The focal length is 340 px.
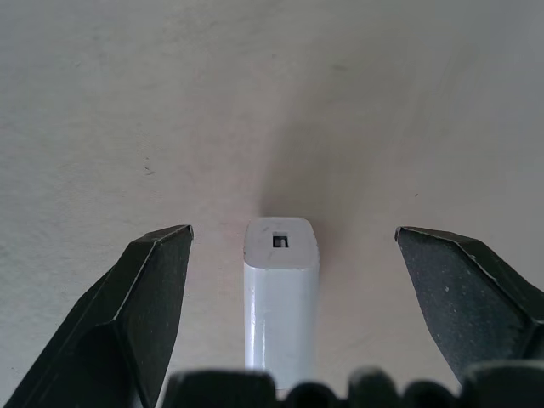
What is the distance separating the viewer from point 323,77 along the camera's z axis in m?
0.110

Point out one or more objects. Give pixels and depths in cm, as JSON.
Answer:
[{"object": "white charger", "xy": [280, 293], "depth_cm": 10.2}]

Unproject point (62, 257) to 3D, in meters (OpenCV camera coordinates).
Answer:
(-0.081, 0.021, 0.131)

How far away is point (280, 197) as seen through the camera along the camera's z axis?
0.410ft

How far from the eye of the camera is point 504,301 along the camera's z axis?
0.063 meters

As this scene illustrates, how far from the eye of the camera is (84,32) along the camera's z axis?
103 millimetres

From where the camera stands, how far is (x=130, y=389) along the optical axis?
6.4 cm

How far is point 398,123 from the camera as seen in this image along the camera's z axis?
116 mm

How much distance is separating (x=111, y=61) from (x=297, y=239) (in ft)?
0.273

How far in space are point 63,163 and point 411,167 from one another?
0.125m

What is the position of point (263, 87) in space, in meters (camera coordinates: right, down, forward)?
(-0.001, -0.039, 0.111)

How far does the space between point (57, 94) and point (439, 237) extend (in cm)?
12.3

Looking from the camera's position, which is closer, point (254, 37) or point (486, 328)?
point (486, 328)

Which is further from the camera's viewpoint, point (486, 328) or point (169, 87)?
point (169, 87)

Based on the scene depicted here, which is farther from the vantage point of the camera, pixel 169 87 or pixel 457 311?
pixel 169 87

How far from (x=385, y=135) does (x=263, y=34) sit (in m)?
0.053

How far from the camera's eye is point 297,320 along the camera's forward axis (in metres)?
0.105

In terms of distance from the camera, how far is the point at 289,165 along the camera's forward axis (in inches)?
4.75
